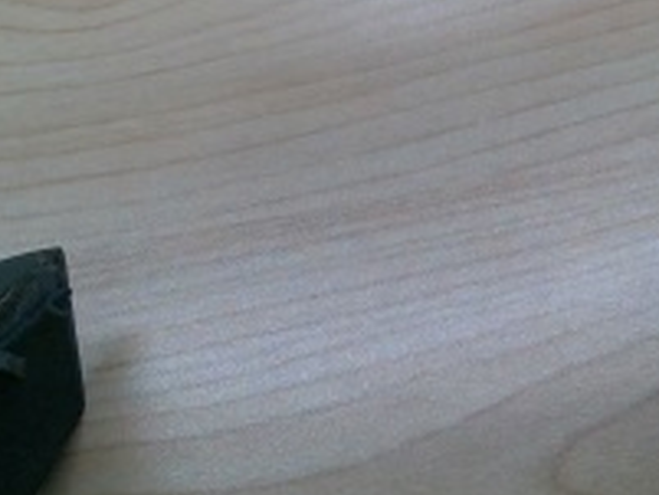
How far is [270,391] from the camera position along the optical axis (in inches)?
3.83

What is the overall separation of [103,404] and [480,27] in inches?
3.39

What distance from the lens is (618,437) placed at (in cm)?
9.2

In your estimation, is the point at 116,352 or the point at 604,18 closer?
the point at 116,352

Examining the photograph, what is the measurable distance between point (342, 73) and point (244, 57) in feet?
0.06

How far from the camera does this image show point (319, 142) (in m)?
0.11

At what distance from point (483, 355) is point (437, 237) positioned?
1.9 centimetres

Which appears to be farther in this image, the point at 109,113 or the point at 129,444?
the point at 109,113

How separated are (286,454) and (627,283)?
5.4cm

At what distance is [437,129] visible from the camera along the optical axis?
114mm

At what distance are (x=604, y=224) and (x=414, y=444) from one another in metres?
0.04

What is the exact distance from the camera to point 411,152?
11.3 cm

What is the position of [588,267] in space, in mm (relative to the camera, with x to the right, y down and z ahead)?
(38, 3, 103)

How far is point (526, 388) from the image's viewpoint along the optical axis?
0.10 meters

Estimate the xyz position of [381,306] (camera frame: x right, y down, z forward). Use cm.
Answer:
(0.8, 0.8, 10.2)

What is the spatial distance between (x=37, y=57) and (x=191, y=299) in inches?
2.12

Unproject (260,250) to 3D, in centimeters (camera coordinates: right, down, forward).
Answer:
(-1.0, 0.1, 10.6)

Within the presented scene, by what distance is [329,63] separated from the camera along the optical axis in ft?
0.40

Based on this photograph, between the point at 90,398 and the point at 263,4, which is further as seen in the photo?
the point at 263,4

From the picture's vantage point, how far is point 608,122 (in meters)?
0.11

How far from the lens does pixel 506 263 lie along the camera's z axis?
0.10 meters
